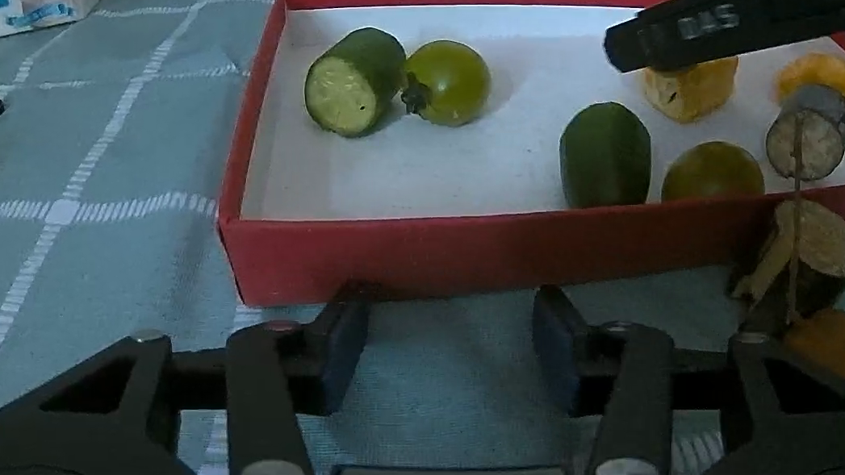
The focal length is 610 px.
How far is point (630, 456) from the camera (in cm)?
6.4
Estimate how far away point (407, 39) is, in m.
0.314
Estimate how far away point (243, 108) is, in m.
0.196
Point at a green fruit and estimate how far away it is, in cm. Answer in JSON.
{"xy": [602, 143], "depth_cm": 19.4}
